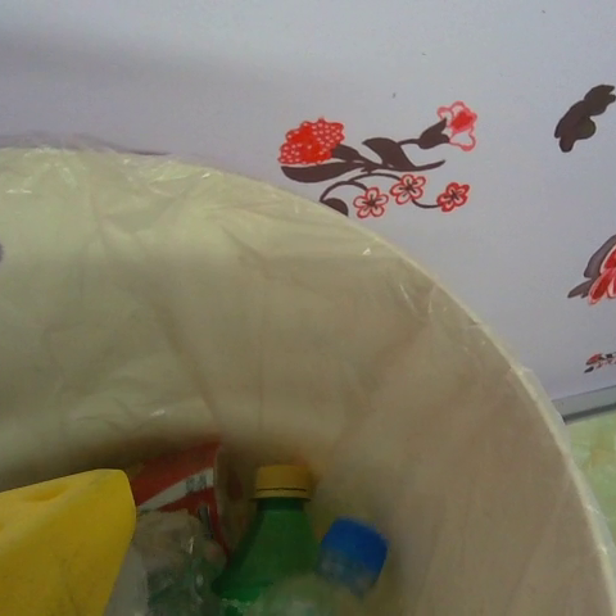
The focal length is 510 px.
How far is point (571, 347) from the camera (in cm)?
51.8
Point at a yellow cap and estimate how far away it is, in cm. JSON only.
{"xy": [280, 480], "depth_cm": 25.6}
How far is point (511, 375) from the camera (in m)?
0.167
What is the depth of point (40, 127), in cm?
19.3
